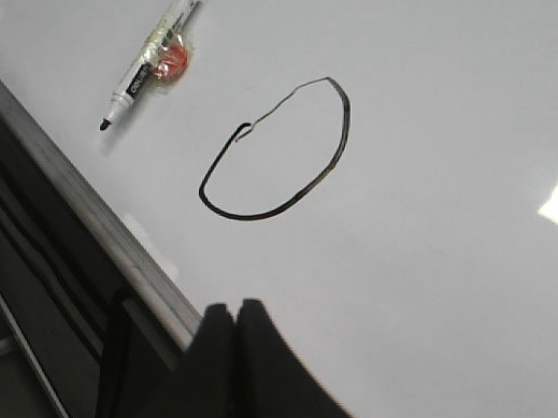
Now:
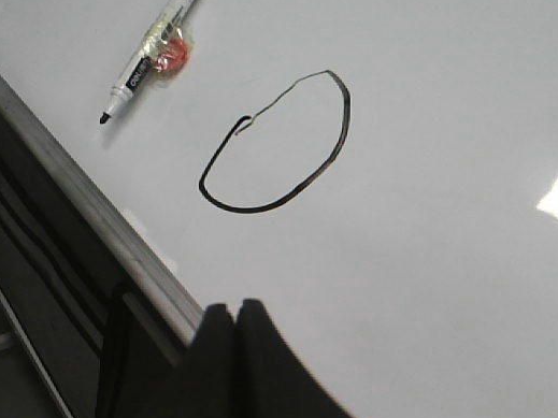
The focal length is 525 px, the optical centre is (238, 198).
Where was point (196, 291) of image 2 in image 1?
[195, 299]
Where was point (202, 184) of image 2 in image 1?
[202, 191]
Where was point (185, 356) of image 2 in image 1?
on the gripper
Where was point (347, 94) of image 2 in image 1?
[347, 101]
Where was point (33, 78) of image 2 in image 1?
[34, 85]
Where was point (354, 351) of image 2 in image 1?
[354, 360]
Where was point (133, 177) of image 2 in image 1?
[133, 184]
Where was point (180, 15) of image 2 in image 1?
[180, 22]
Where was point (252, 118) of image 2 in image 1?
[252, 125]
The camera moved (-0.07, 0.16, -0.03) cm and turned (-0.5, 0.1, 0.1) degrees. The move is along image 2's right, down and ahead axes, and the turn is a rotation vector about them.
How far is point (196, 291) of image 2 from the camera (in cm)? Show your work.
In image 1: (195, 299)
Lens distortion: small
Without the rotation = (195, 299) rotated by (0.5, -0.1, -0.1) degrees = (194, 294)
Shift in y = 294 - 291 = 3 px, too small to triangulate
Estimated depth: about 30.9 cm
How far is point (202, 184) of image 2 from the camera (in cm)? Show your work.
In image 1: (202, 191)
Lens distortion: small
Without the rotation = (202, 191) rotated by (0.5, -0.1, -0.1) degrees = (201, 186)
Shift in y = 186 - 184 = 2 px, too small to triangulate
Estimated depth: about 33.8 cm
